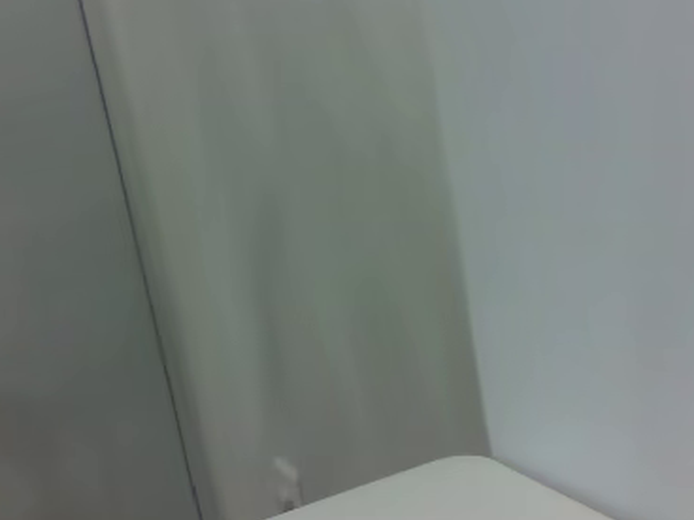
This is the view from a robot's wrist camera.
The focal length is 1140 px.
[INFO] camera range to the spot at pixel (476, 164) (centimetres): 71.1
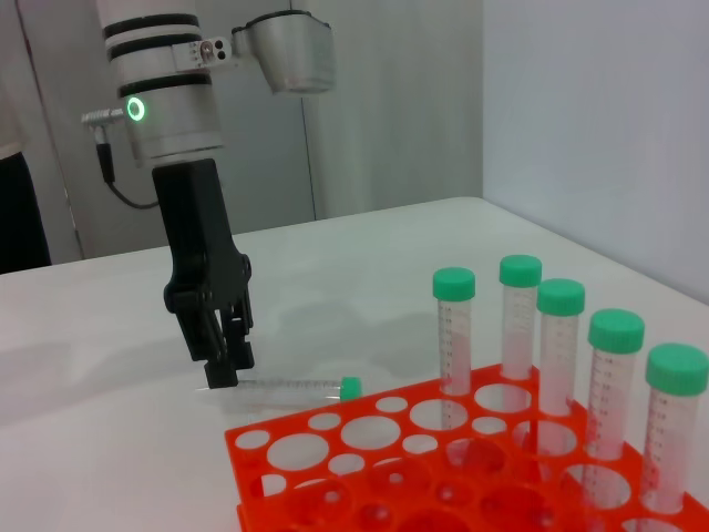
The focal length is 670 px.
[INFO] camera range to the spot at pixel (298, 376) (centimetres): 49.6
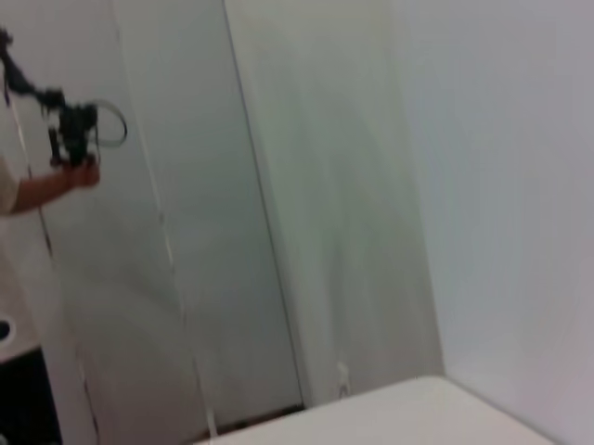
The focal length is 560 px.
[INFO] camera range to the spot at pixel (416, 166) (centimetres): 76.0
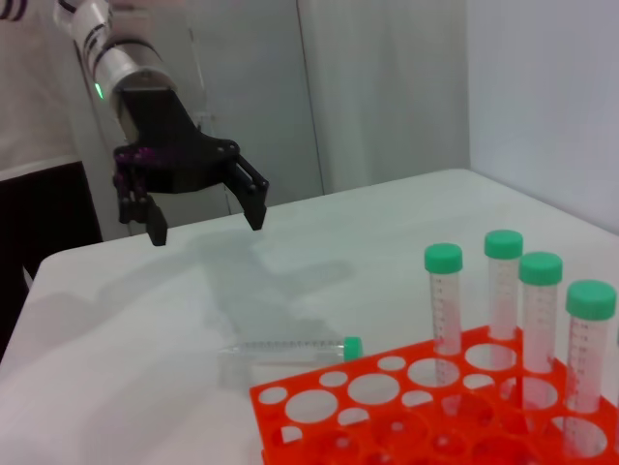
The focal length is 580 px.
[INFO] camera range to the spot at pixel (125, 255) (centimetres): 71.9
